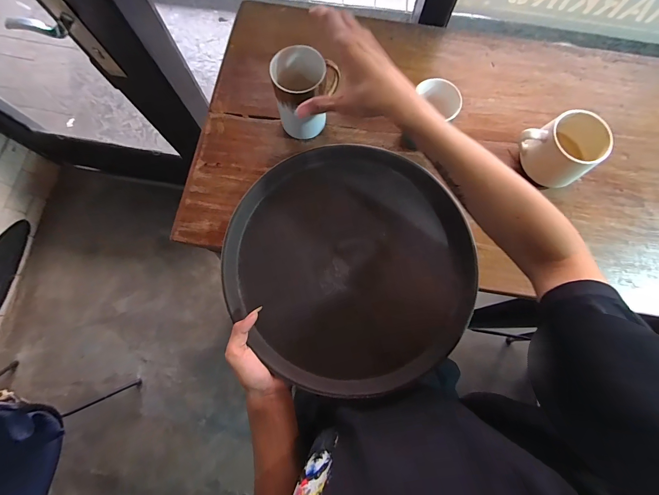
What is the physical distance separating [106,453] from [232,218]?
1567 mm

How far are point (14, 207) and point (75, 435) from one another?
39.20 inches

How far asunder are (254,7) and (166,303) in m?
1.28

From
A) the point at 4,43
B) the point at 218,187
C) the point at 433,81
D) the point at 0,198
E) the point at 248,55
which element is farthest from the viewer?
the point at 4,43

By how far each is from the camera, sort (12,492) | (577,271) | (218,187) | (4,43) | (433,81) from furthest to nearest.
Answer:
(4,43), (12,492), (218,187), (433,81), (577,271)

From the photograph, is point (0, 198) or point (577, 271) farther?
point (0, 198)

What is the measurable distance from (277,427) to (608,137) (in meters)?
0.56

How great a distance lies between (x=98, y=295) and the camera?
4.845 ft

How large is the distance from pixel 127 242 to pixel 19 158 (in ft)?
1.73

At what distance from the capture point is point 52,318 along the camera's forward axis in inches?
53.76

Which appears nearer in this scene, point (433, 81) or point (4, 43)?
point (433, 81)

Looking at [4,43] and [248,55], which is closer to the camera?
[248,55]

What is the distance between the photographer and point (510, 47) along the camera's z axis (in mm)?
500

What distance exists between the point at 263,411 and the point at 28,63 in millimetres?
2064

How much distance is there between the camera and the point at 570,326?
32.89 inches

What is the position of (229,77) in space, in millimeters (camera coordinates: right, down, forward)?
(-162, -275, 483)

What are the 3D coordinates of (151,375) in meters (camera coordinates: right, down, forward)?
(-0.776, 0.558, 1.308)

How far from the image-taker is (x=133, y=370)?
1.32 metres

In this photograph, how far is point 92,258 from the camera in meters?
1.50

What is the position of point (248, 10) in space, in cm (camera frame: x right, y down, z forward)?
(-13.6, -39.8, 50.4)

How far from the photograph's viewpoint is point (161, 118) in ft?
3.02

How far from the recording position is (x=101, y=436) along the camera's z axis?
4.317 feet

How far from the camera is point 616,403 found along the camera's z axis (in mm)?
794
